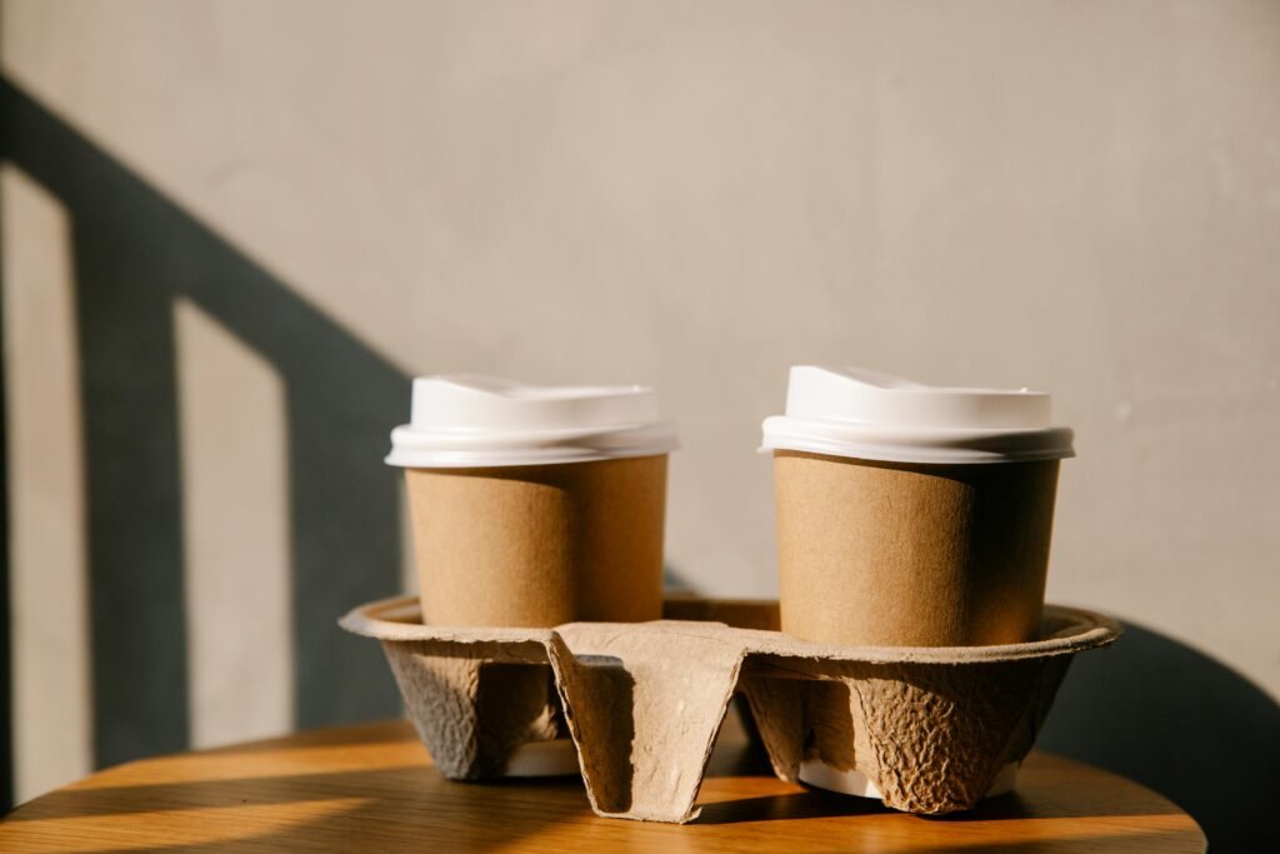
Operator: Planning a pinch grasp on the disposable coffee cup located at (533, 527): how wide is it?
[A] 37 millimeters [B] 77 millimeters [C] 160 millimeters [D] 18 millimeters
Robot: B
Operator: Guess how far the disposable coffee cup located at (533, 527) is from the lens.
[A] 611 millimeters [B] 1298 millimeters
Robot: A
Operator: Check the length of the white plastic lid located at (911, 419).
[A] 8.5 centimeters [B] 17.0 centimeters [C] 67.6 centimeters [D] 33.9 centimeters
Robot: A
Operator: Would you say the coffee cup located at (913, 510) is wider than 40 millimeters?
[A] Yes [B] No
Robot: A
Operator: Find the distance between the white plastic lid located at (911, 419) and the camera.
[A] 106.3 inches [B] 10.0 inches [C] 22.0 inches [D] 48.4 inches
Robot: C
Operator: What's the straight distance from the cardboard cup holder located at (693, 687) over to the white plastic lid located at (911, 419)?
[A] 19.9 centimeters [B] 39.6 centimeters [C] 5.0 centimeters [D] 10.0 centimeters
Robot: D
